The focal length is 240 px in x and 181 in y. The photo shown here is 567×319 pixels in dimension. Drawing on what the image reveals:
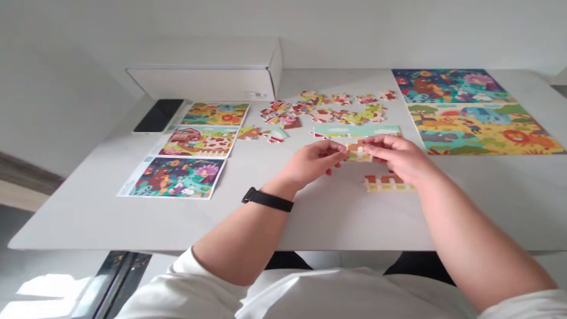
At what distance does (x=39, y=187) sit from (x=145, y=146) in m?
0.434

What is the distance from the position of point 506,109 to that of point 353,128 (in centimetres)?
44.7

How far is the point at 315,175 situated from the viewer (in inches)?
16.24

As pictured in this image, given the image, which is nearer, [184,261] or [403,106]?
[184,261]

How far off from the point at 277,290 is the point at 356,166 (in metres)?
0.340

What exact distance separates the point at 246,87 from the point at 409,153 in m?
0.543

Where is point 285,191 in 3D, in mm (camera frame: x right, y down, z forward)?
(5, 68, 406)

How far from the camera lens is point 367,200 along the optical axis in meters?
0.449

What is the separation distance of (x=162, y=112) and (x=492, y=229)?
0.852m

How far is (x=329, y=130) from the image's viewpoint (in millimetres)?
582

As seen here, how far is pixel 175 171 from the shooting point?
0.547 metres

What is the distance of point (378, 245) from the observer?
39.6cm

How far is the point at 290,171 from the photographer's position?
408 mm

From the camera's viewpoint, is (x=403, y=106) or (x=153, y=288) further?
(x=403, y=106)

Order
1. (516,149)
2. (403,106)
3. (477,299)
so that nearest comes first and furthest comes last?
(477,299)
(516,149)
(403,106)

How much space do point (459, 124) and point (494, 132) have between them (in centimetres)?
8.5

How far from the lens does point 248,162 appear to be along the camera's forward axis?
54.1 centimetres

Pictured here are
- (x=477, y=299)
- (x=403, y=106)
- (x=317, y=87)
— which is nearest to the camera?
(x=477, y=299)

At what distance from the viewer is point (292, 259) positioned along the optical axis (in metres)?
0.639

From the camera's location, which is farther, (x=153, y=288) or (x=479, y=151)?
(x=479, y=151)

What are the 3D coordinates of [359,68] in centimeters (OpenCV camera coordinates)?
(25.2, -40.1, 74.5)

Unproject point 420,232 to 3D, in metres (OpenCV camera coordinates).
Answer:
(0.236, 0.165, 0.393)

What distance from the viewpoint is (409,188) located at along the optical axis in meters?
0.452
